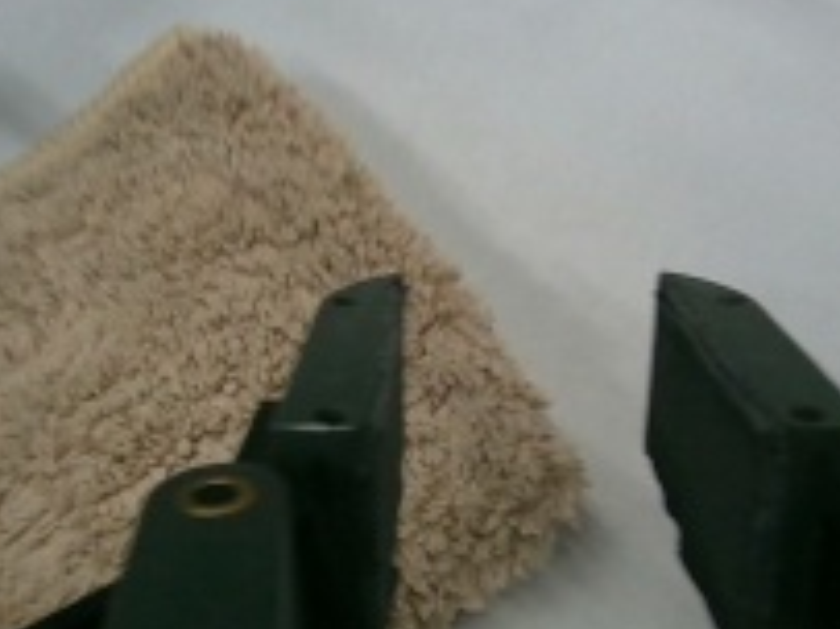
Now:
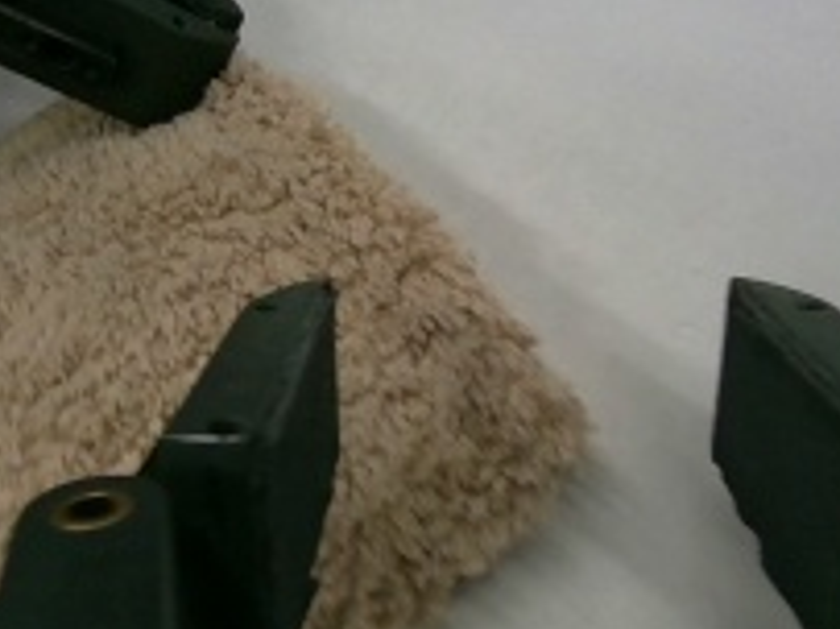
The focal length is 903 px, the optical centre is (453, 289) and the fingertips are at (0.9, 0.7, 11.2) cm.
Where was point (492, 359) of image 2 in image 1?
[505, 418]
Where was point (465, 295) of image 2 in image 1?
[484, 354]
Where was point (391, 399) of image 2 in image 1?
[409, 443]
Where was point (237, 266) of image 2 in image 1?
[265, 301]
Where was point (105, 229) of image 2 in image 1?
[143, 257]
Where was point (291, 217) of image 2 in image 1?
[318, 257]
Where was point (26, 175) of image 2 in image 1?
[60, 196]
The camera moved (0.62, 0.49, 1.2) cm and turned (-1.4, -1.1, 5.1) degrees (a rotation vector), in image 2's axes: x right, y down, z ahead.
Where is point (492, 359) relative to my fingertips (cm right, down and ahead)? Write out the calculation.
In image 1: (505, 418)
Lens distortion: small
Without the rotation = (505, 418) rotated by (1.4, 1.1, -5.1) degrees = (532, 390)
Disparity in x = 532 - 492 = 40 px
Pixels from centre = 532 - 453 = 79 px
Depth = (focal length * move right - pixels from centre * move ahead) / disparity = (903 * 0.62 - 79 * 1.2) / 40 = (559.86 - 94.8) / 40 = 465.06 / 40 = 11.6 cm
Right of the camera = (x - centre x) * depth / focal length = (492 - 453) * 11.6 / 903 = 0.5 cm
Down from the camera = (y - centre y) * depth / focal length = (359 - 289) * 11.6 / 903 = 0.9 cm
From the fingertips = (right, down, depth) - fingertips = (0.5, 0.9, 11.6) - (0.9, 0.7, 11.2) = (-0.4, 0.2, 0.4) cm
Would the fingertips close on that exact spot? yes
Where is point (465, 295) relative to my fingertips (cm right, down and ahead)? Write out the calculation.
In image 1: (484, 354)
Lens distortion: small
Without the rotation = (484, 354) rotated by (1.4, 1.1, -5.1) degrees = (506, 328)
Disparity in x = 506 - 465 = 41 px
Pixels from centre = 506 - 453 = 53 px
Depth = (focal length * move right - pixels from centre * move ahead) / disparity = (903 * 0.62 - 53 * 1.2) / 41 = (559.86 - 63.6) / 41 = 496.26 / 41 = 12.1 cm
Right of the camera = (x - centre x) * depth / focal length = (465 - 453) * 12.1 / 903 = 0.2 cm
Down from the camera = (y - centre y) * depth / focal length = (295 - 289) * 12.1 / 903 = 0.1 cm
From the fingertips = (right, down, depth) - fingertips = (0.2, 0.1, 12.1) - (0.9, 0.7, 11.2) = (-0.7, -0.6, 0.9) cm
Would the fingertips close on that exact spot? maybe
